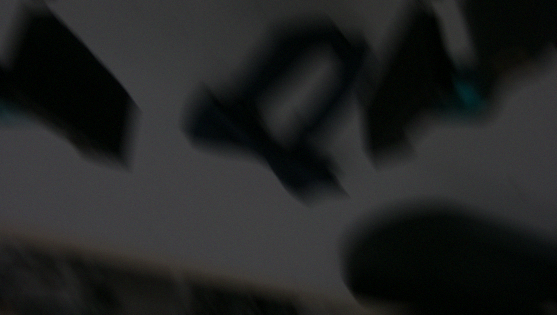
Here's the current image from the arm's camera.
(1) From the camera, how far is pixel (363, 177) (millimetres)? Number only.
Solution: 240
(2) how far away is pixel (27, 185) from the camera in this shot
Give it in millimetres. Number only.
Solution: 246
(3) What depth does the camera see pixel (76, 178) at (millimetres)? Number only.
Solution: 243
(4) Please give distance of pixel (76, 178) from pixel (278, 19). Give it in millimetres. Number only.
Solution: 215
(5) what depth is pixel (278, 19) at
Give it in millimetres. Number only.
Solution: 160
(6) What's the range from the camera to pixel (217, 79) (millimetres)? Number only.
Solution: 183
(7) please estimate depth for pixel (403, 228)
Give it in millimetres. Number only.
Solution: 254
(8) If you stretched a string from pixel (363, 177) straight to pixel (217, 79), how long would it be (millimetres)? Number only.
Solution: 141
